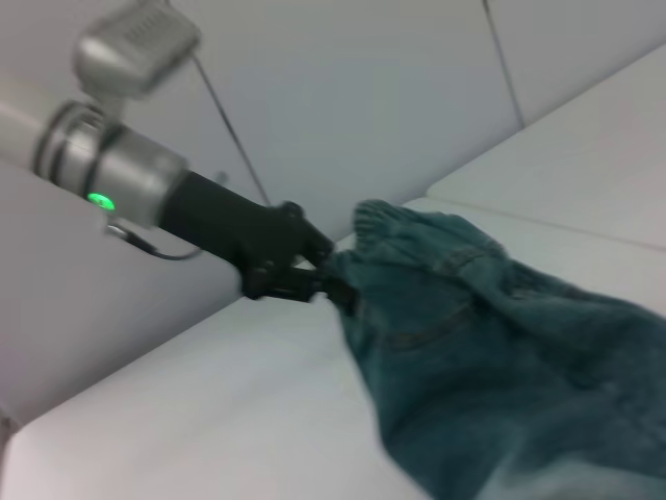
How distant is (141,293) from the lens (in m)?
0.801

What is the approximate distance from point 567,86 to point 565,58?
42 mm

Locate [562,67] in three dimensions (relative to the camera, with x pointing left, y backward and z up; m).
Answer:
(-0.330, -0.941, 0.274)

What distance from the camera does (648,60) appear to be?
0.994 meters

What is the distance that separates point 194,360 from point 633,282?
47.3cm

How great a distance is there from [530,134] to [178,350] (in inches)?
22.89

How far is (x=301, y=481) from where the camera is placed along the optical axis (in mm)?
465

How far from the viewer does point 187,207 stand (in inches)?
16.98

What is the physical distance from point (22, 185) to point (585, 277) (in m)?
0.597

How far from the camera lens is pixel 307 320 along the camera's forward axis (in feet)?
2.297

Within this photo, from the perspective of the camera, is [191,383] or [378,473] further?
[191,383]

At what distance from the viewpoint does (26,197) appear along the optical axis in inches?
28.21

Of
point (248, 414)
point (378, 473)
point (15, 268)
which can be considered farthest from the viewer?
point (15, 268)

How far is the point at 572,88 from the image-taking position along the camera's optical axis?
37.72 inches

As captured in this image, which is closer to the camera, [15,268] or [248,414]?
[248,414]

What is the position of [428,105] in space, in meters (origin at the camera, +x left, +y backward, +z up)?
(-0.123, -0.877, 0.203)

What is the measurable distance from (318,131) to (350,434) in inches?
17.70

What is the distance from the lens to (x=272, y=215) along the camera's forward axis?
457 mm

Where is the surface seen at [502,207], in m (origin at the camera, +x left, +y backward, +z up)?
(-0.191, -0.743, 0.052)

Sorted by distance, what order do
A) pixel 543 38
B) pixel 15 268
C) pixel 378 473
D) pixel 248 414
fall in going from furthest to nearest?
pixel 543 38
pixel 15 268
pixel 248 414
pixel 378 473

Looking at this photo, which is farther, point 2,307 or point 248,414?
point 2,307

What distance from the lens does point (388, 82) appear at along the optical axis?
0.843 m

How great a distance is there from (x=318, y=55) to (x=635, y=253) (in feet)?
1.478
